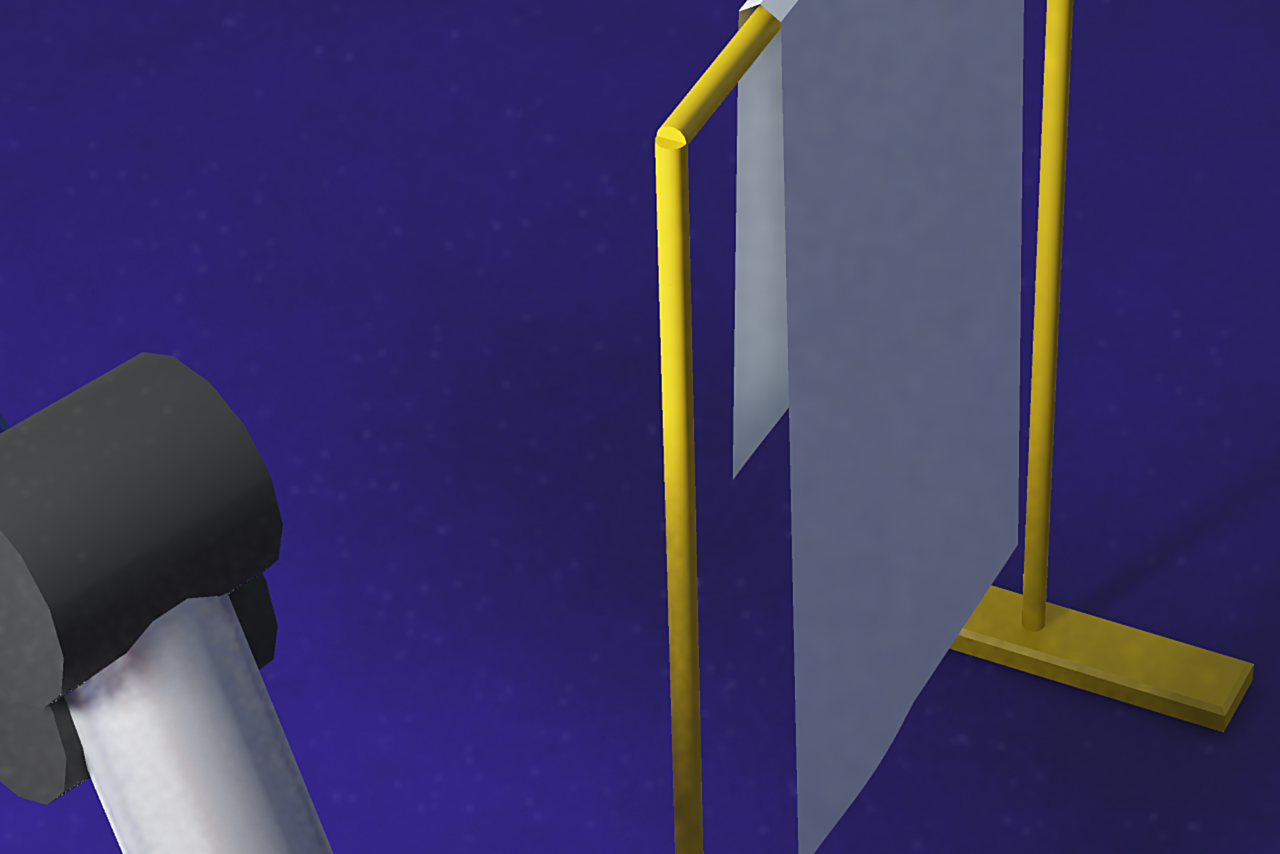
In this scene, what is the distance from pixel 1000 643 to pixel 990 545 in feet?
0.42

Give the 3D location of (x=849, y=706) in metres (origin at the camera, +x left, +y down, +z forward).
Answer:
(-0.066, 0.089, 1.414)

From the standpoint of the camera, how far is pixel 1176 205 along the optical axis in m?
1.85

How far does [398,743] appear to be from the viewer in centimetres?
161.3

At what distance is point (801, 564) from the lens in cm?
134.1

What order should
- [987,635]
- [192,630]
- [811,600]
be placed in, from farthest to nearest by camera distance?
1. [987,635]
2. [811,600]
3. [192,630]

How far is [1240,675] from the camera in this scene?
5.289 ft

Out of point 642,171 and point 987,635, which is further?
point 642,171

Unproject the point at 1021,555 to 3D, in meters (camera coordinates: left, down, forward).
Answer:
(-0.144, 0.048, 1.683)

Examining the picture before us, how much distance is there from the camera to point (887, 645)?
1.43 metres

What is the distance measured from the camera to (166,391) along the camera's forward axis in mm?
1138

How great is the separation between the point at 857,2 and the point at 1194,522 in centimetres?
48.6

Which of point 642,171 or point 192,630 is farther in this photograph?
point 642,171

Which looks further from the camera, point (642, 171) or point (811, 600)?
point (642, 171)

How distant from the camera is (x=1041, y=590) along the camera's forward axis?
63.79 inches

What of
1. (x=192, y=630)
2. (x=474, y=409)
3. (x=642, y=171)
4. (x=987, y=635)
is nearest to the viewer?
(x=192, y=630)

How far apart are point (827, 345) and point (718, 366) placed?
46.3cm

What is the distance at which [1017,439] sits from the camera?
1505mm

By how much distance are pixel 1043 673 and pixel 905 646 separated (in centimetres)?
18.6

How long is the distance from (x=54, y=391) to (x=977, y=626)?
391 mm

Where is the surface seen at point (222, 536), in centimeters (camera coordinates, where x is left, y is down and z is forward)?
(10.6, 2.8, 113.4)

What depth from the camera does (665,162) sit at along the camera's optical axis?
1.18m

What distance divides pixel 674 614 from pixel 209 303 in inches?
22.56
